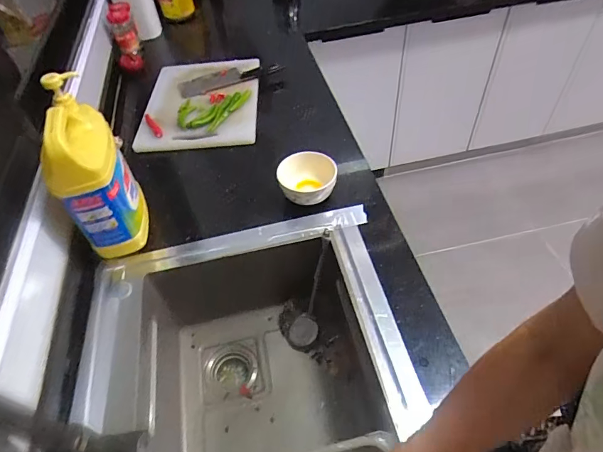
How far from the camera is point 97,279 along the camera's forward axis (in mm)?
733

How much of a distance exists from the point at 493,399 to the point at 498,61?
1644 mm

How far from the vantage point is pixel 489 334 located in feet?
4.562

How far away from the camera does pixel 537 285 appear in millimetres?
1473

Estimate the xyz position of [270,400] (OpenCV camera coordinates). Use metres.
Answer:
(-0.061, 0.342, 0.793)

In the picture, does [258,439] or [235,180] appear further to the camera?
[235,180]

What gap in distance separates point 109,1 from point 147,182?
0.799m

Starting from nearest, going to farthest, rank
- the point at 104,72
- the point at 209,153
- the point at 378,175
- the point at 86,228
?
1. the point at 86,228
2. the point at 209,153
3. the point at 104,72
4. the point at 378,175

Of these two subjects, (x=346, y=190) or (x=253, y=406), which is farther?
(x=346, y=190)

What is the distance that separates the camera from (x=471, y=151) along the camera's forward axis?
6.824ft

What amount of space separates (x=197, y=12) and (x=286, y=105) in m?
0.875

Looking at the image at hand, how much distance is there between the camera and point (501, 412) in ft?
1.220

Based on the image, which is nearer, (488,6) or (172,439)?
(172,439)

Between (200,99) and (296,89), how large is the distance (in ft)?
0.846

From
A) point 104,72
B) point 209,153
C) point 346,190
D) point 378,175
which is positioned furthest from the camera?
point 378,175

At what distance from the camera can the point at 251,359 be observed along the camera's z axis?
0.880m

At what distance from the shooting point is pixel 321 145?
1.237 m

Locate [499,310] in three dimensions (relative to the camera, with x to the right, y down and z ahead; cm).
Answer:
(70.6, 30.3, 144.2)

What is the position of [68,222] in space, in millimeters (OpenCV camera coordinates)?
(-396, -5, 688)

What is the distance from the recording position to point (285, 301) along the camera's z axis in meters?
0.903

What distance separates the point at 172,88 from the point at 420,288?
943 millimetres

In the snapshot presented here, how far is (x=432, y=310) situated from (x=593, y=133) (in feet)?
6.791

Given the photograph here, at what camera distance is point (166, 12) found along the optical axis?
1.580 meters
